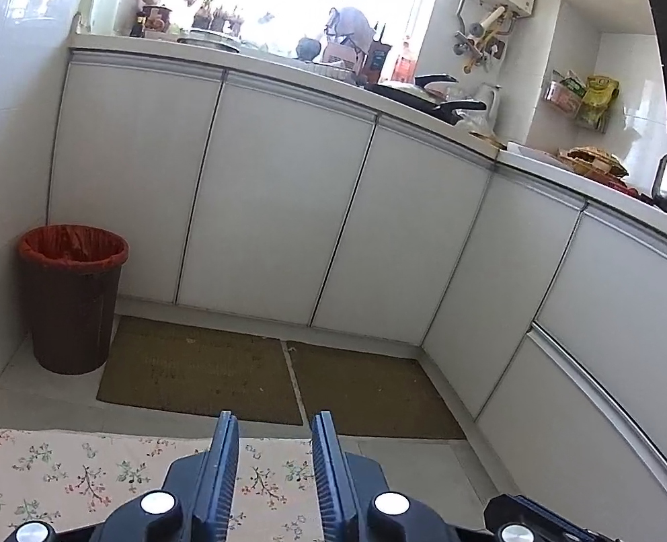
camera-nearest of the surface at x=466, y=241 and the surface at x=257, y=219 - The surface at x=257, y=219.
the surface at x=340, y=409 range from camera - 41 inches.
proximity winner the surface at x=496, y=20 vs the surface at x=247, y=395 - The surface at x=247, y=395.
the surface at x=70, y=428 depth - 27 inches.
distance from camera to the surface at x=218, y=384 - 39 inches.
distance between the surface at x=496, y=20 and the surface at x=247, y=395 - 68 inches.
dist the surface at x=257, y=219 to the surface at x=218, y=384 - 17 inches.
